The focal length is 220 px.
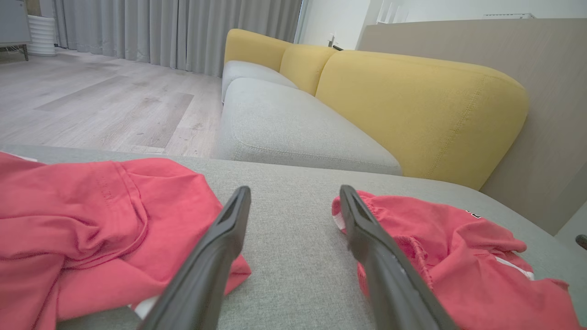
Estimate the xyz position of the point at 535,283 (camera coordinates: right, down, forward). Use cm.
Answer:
(26.7, 12.0, 23.0)

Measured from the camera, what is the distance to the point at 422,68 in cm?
78.5

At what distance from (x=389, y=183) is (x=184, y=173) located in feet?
1.229

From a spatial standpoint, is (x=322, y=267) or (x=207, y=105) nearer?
(x=322, y=267)

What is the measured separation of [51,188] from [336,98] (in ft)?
4.221

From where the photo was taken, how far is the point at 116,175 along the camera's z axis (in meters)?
0.192

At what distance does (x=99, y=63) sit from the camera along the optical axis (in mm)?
2269

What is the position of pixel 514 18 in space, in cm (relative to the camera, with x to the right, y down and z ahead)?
(82.7, -58.6, 77.7)

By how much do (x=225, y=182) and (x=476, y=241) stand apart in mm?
324

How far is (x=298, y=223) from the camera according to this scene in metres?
0.252

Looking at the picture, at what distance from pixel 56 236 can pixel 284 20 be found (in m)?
3.627

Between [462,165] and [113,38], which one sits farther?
[113,38]

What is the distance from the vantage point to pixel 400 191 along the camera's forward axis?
409 millimetres

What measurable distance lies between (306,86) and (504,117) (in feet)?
4.211

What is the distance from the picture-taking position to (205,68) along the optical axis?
307.4cm

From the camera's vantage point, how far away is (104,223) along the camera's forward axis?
0.158 metres

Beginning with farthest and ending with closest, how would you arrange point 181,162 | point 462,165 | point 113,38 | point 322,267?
point 113,38
point 462,165
point 181,162
point 322,267

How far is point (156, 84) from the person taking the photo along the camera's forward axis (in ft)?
6.783

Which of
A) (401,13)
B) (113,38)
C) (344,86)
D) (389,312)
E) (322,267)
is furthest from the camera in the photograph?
(113,38)

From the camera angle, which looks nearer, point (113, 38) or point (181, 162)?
point (181, 162)

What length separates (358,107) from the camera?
107.5cm

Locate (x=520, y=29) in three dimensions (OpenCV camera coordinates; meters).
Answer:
(0.800, -0.515, 0.732)

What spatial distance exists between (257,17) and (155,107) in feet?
7.252
